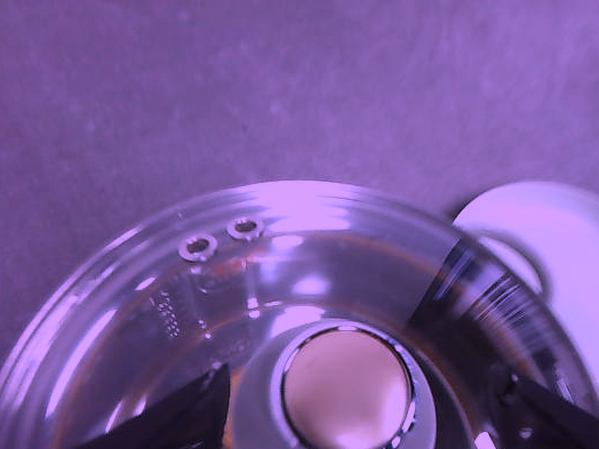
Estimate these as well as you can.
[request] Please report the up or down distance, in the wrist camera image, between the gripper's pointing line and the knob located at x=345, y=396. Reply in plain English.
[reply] Looks like 18 mm down.
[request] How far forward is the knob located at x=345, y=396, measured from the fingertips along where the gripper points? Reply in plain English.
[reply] Roughly 19 mm ahead of the tips.
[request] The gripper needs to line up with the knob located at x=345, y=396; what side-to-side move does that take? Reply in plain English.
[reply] About 4 mm left, I think.
